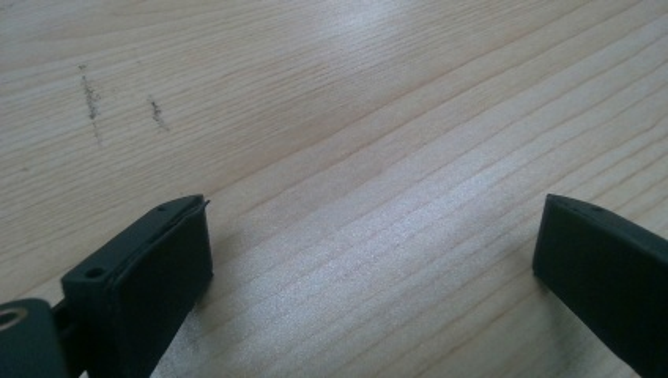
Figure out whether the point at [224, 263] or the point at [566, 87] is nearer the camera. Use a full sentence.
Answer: Comparing the point at [566, 87] and the point at [224, 263], the smaller distance from the camera belongs to the point at [224, 263].
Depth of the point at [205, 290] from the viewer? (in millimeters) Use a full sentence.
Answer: The estimated depth of the point at [205, 290] from the camera is 95 mm.
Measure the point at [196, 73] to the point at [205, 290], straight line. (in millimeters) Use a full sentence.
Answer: The real-world distance between the point at [196, 73] and the point at [205, 290] is approximately 83 mm.
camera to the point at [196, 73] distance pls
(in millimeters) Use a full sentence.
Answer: The range from the camera to the point at [196, 73] is 131 mm.
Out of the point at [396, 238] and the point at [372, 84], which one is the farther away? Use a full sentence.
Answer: In this photo, of the point at [396, 238] and the point at [372, 84], the more distant one is the point at [372, 84].
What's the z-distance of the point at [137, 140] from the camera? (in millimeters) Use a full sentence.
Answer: From the viewpoint of this photo, the point at [137, 140] is 118 mm away.
